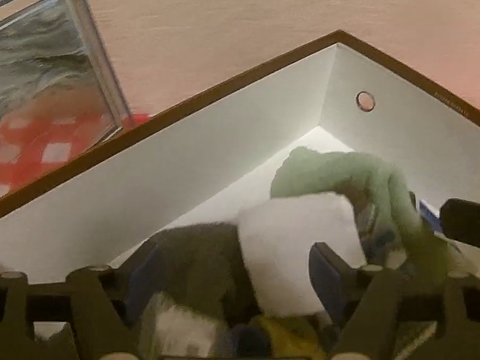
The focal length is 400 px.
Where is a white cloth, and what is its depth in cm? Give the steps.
Pixel: (277, 233)
Edge pixels: (246, 268), (358, 239)
Apparent size = √((358 - 246)² + (268 - 239)²) = 116 px
Actual size ≈ 7.1 cm
Distance from the camera = focal length × actual size / apparent size = 400 × 7.1 / 116 = 24.5 cm
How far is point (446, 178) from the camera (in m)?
0.325
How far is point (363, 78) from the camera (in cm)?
34.6
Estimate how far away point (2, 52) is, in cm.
25.3
